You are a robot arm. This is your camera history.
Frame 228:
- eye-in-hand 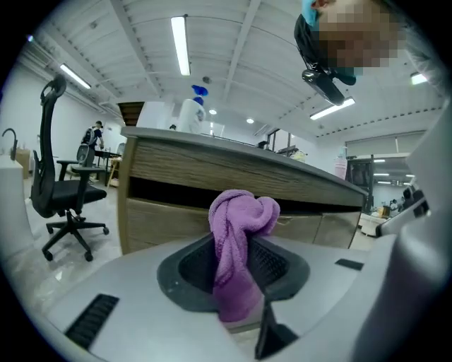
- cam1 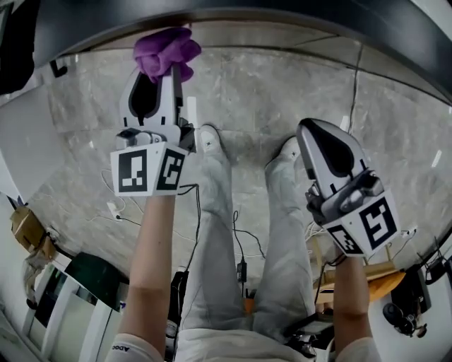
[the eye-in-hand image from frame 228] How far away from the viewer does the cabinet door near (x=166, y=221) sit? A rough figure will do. The depth is 13 cm.
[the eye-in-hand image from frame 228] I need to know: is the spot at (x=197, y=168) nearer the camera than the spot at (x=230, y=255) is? nope
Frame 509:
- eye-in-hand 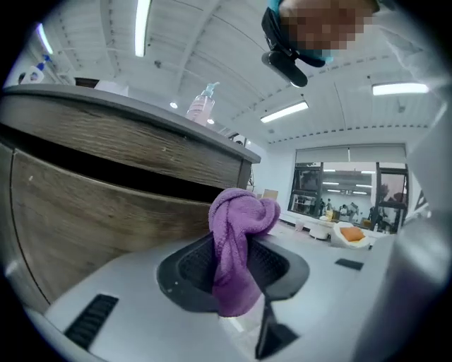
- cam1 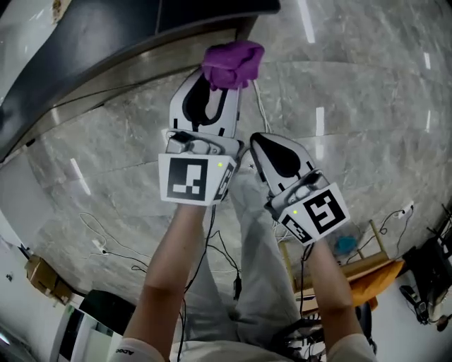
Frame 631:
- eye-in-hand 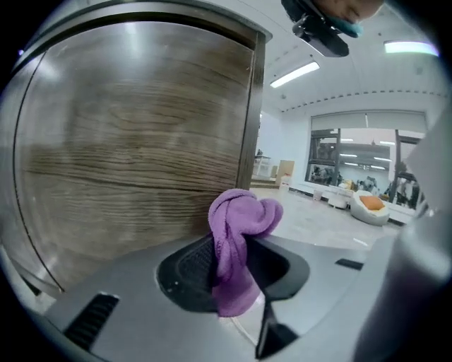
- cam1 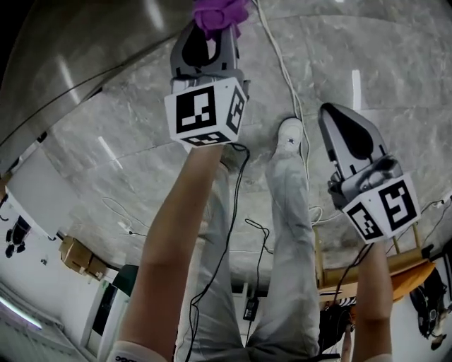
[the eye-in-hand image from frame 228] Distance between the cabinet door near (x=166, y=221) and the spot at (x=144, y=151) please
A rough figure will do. 10 cm or so.
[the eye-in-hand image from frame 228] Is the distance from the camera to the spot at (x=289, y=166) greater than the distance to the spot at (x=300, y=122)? nope
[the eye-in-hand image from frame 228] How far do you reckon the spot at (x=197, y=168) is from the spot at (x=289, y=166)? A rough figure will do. Estimated: 14 cm.
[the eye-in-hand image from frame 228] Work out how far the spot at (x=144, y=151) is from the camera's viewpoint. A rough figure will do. 12 cm.
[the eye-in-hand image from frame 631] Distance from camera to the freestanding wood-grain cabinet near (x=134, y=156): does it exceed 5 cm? yep
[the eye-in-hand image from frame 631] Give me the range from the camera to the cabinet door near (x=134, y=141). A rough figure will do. The camera is 7 cm from the cabinet door near (x=134, y=141).
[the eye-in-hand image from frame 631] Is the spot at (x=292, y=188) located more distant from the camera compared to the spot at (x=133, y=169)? yep
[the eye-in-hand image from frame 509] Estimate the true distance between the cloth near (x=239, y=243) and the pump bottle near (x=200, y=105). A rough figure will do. Roughly 26 cm in a straight line.
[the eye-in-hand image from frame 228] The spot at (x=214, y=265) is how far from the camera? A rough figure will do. It's about 10 cm away.
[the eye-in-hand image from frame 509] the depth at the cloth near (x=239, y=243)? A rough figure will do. 8 cm or so.
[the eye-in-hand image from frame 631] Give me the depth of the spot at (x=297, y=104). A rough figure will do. The spot at (x=297, y=104) sits about 280 cm away.
